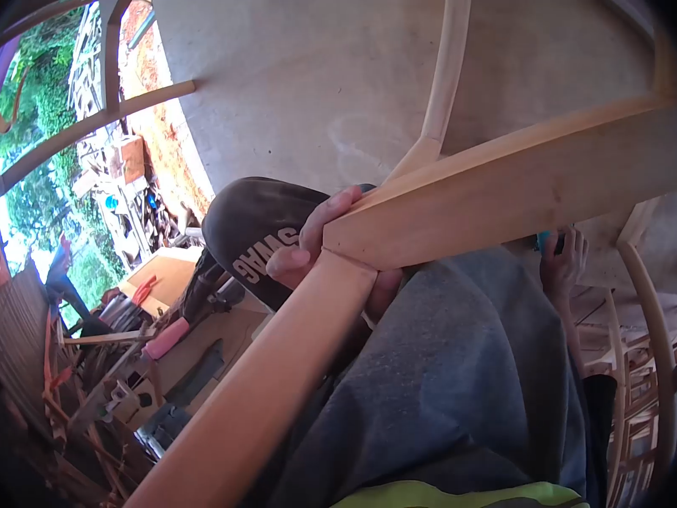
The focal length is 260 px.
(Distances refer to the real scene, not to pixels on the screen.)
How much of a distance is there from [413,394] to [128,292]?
2.835 meters

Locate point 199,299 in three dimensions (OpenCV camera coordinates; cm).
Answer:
(-62.8, 20.8, 105.1)

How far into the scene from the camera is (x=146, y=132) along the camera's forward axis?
2156 millimetres

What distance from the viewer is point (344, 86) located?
1.545 feet

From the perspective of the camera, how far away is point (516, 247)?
0.474m

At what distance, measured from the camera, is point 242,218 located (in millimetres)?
304

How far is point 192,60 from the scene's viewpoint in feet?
1.794

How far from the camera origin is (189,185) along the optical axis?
2.322 meters

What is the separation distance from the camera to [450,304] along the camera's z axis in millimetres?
133

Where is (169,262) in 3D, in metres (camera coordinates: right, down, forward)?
(-1.745, 0.098, 2.283)

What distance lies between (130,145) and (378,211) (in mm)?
3457

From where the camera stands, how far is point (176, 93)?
641mm

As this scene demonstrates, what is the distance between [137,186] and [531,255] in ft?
13.628

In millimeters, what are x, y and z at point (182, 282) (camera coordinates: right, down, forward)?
(-1360, 253, 1976)

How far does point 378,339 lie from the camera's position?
12.6 centimetres

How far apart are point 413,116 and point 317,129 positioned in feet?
0.752
